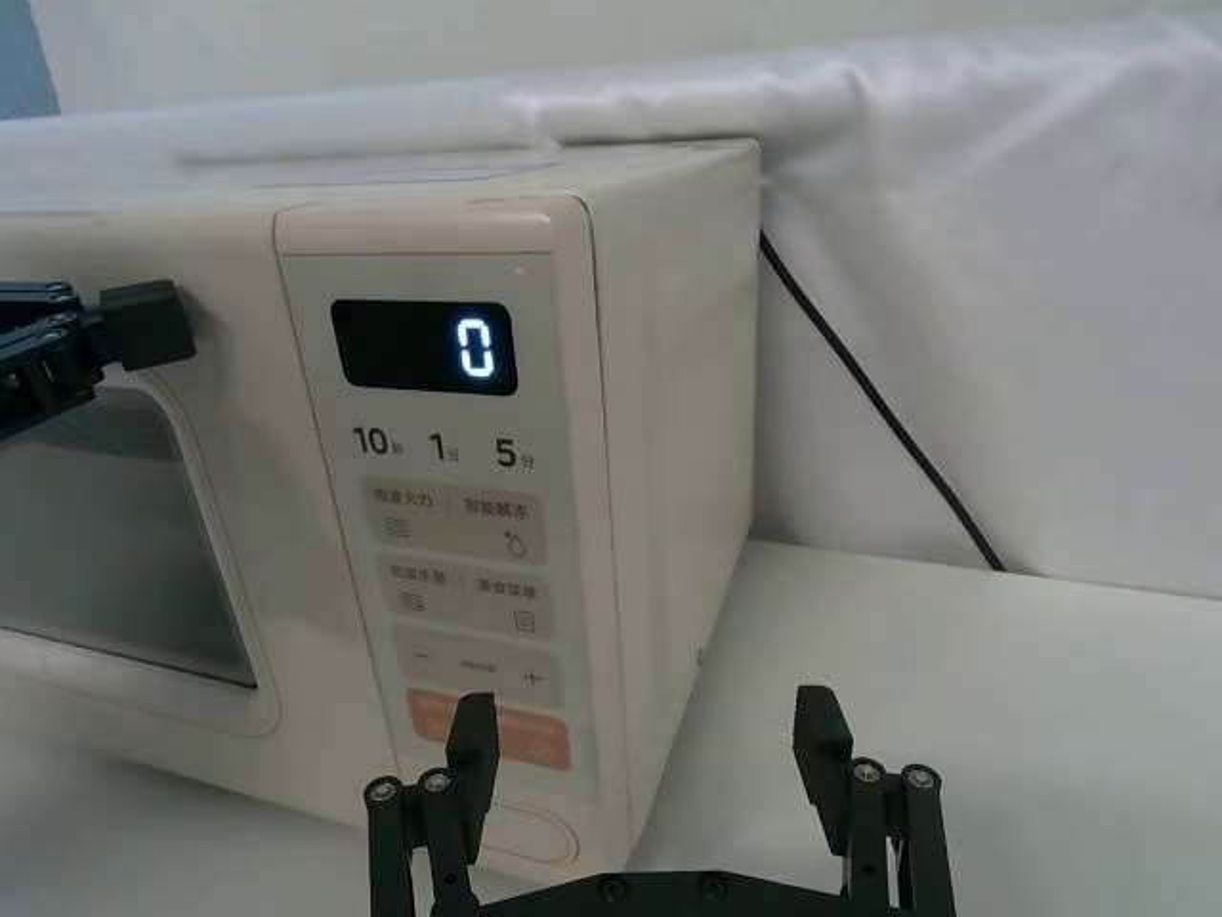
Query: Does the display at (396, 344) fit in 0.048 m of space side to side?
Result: Yes.
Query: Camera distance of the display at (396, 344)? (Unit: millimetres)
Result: Close to 195 mm.
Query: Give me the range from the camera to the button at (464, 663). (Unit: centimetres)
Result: 23.8 cm or so.
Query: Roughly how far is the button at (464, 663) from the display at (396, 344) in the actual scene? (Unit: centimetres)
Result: Roughly 10.3 cm.
